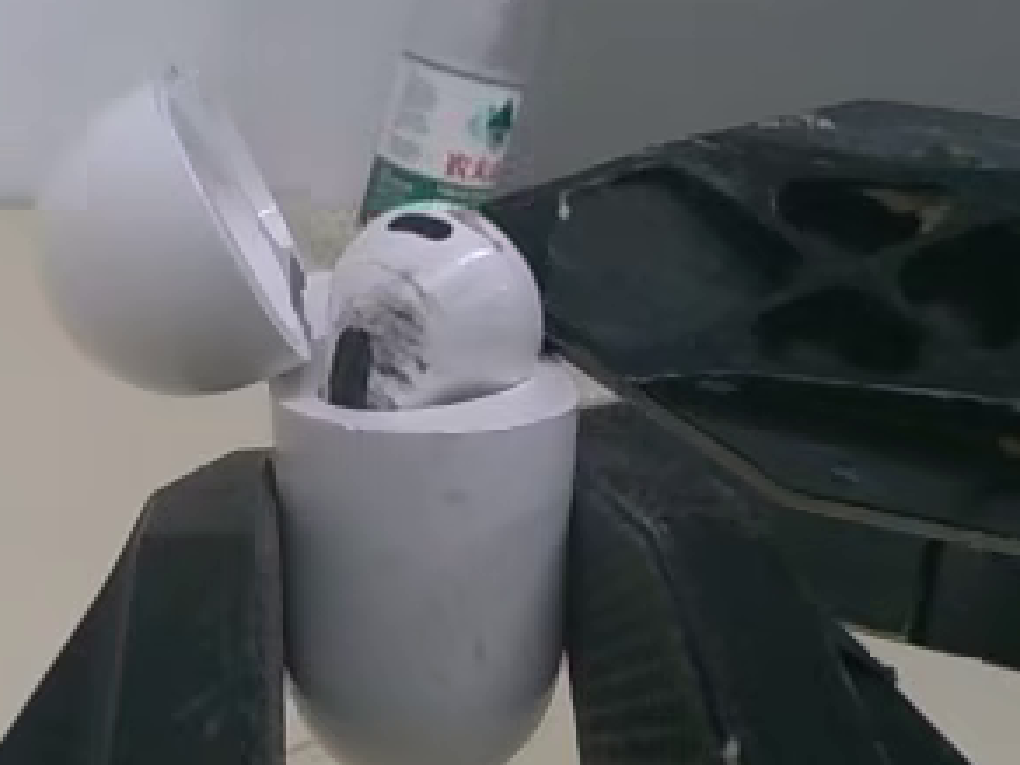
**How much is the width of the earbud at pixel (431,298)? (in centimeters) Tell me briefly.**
My estimate is 1.3 centimeters.

